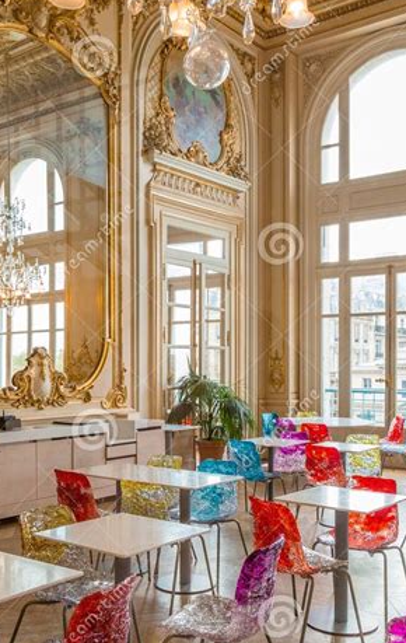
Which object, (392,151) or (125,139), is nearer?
(125,139)

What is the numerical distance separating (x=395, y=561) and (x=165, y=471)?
6.80 feet

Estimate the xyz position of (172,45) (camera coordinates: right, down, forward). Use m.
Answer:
(-0.41, -3.72, 9.01)

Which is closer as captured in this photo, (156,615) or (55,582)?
(55,582)

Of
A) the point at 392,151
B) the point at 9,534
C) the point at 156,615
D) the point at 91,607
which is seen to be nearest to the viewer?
the point at 91,607

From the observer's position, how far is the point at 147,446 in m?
7.52

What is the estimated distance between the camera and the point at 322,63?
10714mm

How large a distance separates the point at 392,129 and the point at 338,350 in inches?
136

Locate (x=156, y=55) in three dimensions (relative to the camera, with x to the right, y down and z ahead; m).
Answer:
(-0.63, -3.55, 8.90)

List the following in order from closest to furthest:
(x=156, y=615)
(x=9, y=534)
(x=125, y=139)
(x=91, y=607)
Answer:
(x=91, y=607)
(x=156, y=615)
(x=9, y=534)
(x=125, y=139)

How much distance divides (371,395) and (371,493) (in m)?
6.23

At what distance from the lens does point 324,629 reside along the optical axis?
3.88 meters

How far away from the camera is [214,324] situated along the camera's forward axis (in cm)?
983

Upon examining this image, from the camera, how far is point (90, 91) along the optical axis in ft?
25.8

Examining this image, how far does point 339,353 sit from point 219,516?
593 centimetres

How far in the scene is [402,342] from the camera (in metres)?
9.84

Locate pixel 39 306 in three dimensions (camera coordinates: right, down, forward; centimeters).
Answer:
(-178, -16, 708)

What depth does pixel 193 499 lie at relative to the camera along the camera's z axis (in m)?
4.98

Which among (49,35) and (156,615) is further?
(49,35)

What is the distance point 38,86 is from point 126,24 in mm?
1813

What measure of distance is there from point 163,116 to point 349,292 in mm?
3923

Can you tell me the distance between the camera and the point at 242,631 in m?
2.75

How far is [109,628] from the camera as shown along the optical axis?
7.40ft
